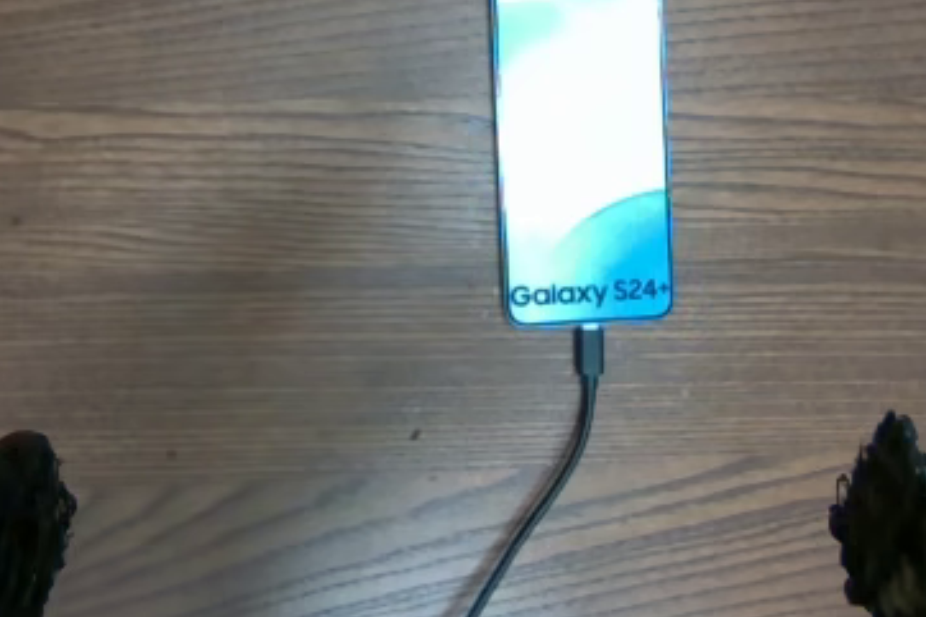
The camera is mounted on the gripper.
Checking alignment with the phone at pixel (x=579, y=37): does the arm go left or right?
right
Along the approach vector, what's the offset from the TCP to the phone? No need to be exact. Write numbers in words.
two hundred eighty-four millimetres
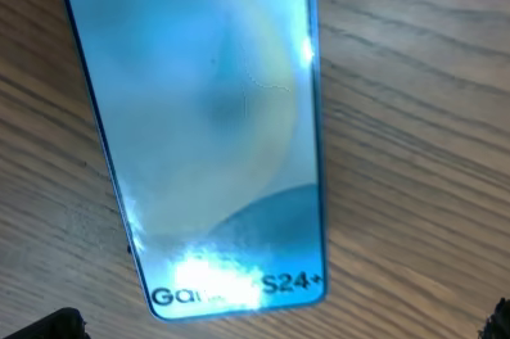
Checking alignment with the phone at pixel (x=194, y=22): does the arm go left or right?
left
Along the approach vector, what's the offset from the TCP to the phone? No need to be exact. Write numbers in words.
sixty-two millimetres
